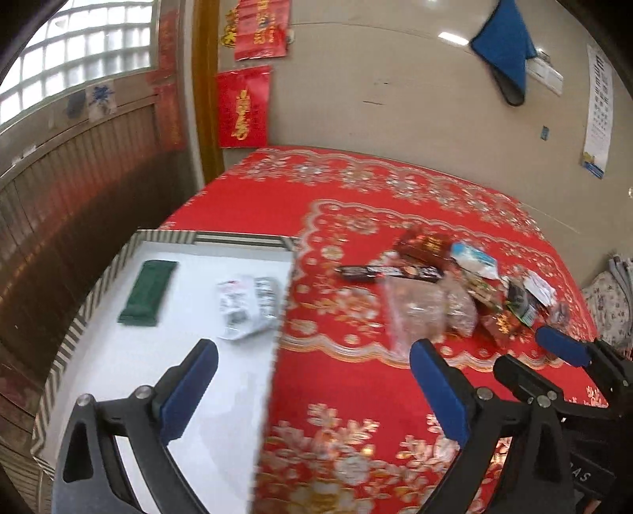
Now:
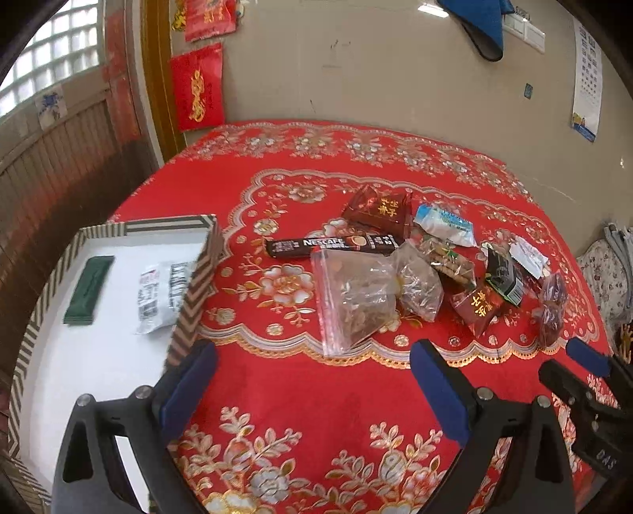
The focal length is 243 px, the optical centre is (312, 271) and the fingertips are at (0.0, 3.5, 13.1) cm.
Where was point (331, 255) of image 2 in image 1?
[395, 281]
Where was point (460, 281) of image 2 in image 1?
[489, 306]
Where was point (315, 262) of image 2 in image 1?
[379, 286]
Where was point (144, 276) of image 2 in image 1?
[223, 286]
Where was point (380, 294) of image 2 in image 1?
[435, 313]
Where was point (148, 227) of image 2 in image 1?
[222, 240]
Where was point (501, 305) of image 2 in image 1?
[518, 325]
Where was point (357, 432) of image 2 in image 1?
[421, 421]
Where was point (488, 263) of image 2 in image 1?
[508, 292]
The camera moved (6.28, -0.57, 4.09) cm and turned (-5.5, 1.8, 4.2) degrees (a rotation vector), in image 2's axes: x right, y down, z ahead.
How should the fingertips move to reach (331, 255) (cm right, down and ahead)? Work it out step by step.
In image 1: (395, 281)
Lens distortion: too large to triangulate
Estimated depth ≈ 20.5 cm
Right of the camera = (x - centre x) * depth / focal length = (331 - 312) * 20.5 / 243 = 1.6 cm
Down from the camera = (y - centre y) * depth / focal length = (255 - 271) * 20.5 / 243 = -1.3 cm
Offset = (right, down, depth) - fingertips = (1.6, -1.3, 20.5) - (0.0, 3.5, 13.1) = (1.6, -4.8, 7.4) cm
Between the fingers? no
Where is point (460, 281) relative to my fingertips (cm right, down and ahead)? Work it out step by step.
In image 1: (489, 306)
Lens distortion: too large to triangulate
Estimated depth ≈ 18.4 cm
Right of the camera ≈ 12.9 cm
Down from the camera ≈ 0.8 cm
Offset = (right, down, depth) - fingertips = (12.9, 0.8, 18.4) - (0.0, 3.5, 13.1) = (12.9, -2.7, 5.3) cm
Between the fingers? no
